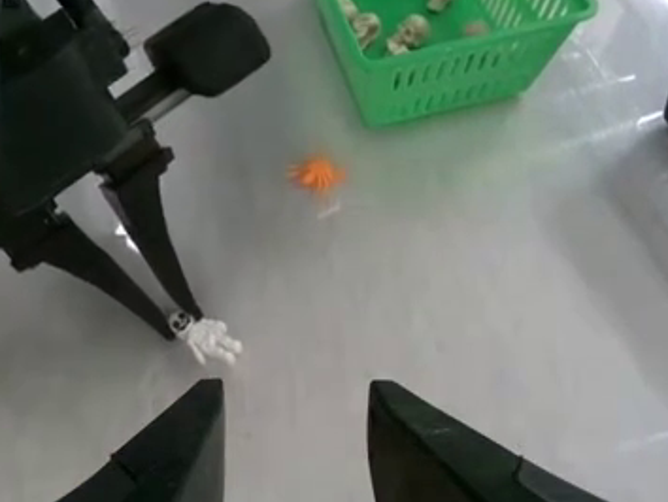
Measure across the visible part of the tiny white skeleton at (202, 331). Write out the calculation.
True size ≈ 2.9 cm
Edges: (188, 313), (228, 364)
Size in pixels = √((228 − 188)² + (364 − 313)²) = 65 px
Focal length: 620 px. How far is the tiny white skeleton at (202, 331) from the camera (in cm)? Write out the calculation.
Distance from the camera = focal length × true size ÷ size in pixels = 620 × 2.9 ÷ 65 = 27.7 cm
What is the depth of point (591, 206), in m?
0.294
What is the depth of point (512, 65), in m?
0.296
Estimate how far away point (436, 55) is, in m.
0.276
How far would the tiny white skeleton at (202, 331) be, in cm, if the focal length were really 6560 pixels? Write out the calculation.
Distance from the camera = focal length × true size ÷ size in pixels = 6560 × 2.9 ÷ 65 = 292.7 cm
